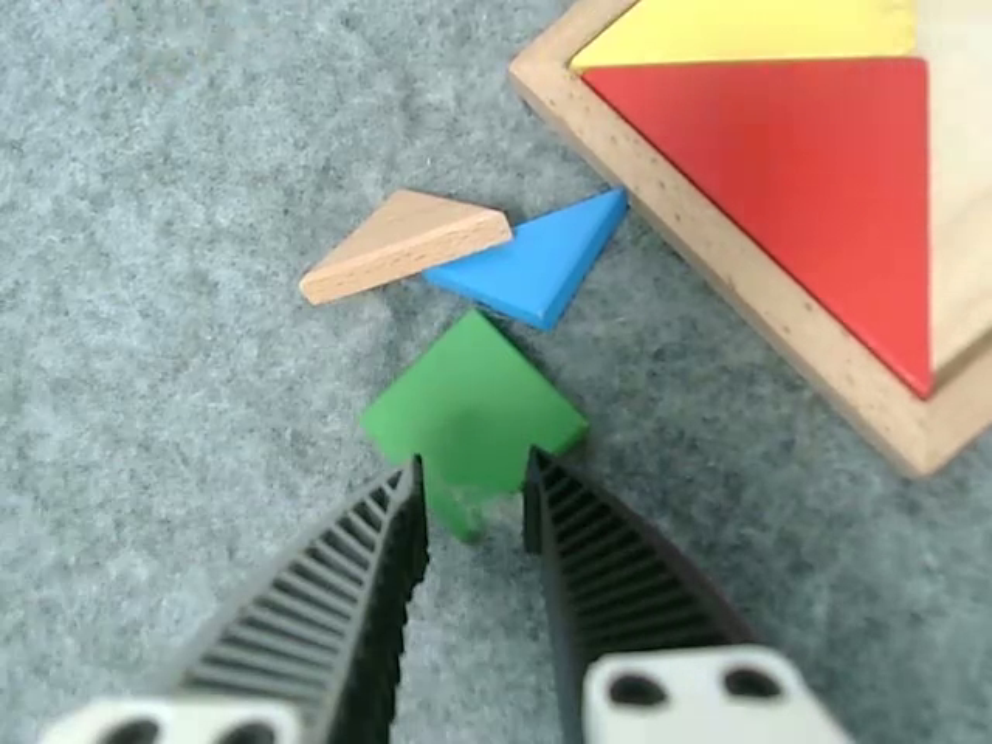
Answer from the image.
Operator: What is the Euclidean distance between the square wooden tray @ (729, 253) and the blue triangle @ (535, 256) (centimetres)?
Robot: 4 cm
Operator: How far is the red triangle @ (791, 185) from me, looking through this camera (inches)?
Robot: 5 in
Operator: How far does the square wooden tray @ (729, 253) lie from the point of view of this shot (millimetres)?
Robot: 130 mm
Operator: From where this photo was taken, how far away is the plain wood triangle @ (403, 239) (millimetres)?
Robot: 139 mm
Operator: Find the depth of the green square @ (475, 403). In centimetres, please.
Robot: 14 cm
